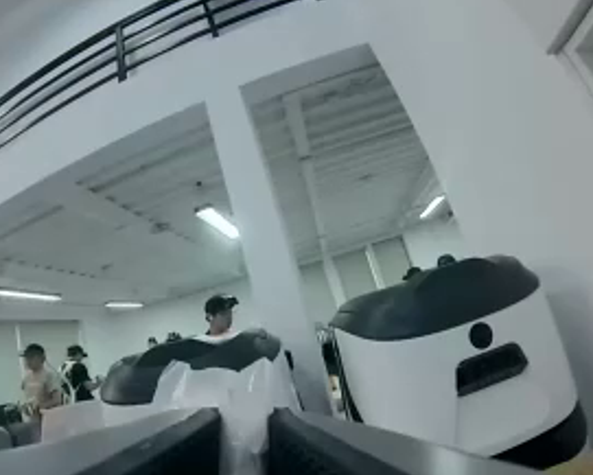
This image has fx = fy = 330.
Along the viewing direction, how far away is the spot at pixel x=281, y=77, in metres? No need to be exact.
1.83 metres
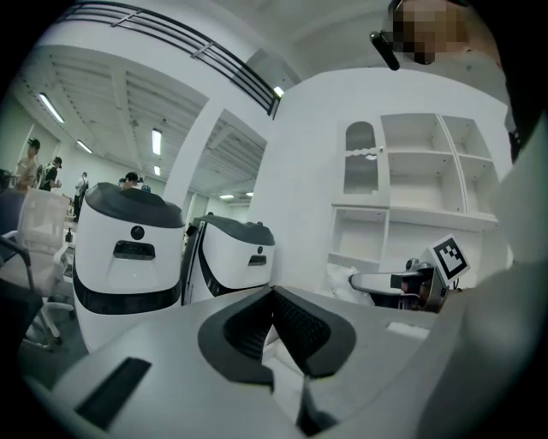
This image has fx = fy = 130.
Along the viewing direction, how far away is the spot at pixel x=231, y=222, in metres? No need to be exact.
0.79 metres
